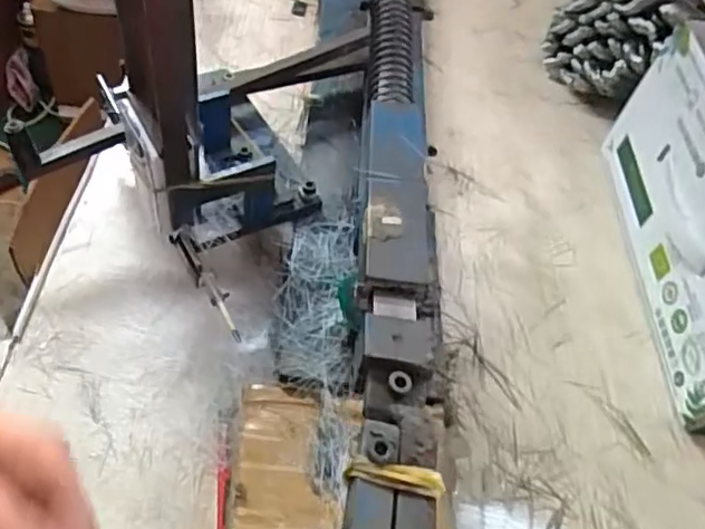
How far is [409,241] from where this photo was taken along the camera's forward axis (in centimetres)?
33.2

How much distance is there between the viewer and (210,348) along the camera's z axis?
43.9 cm

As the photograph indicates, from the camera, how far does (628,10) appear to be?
61.4 cm

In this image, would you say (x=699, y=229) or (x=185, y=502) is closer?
(x=185, y=502)

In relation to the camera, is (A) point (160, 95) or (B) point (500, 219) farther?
(B) point (500, 219)

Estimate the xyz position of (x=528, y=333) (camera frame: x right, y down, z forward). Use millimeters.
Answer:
(125, 48, 506)

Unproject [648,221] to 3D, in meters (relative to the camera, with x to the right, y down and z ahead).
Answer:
(0.221, -0.035, 0.534)

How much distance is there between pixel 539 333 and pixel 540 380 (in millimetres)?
40

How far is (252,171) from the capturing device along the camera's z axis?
392 mm

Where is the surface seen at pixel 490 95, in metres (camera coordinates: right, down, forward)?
(0.134, -0.171, 0.665)

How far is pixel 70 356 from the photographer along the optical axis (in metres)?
0.428

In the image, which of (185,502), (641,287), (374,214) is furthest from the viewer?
(641,287)

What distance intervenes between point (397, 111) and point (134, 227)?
23.9cm

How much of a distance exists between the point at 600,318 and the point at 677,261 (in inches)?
2.57

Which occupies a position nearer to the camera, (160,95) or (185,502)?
(160,95)

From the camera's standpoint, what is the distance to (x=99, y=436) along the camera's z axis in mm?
403

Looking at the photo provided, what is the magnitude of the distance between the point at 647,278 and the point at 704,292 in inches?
2.20

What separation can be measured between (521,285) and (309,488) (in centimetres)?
25.1

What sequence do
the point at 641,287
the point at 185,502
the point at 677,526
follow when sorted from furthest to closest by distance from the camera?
1. the point at 641,287
2. the point at 677,526
3. the point at 185,502

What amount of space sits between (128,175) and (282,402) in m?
0.253

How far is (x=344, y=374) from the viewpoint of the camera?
1.306 ft

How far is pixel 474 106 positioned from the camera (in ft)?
2.139

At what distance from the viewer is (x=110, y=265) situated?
0.477m
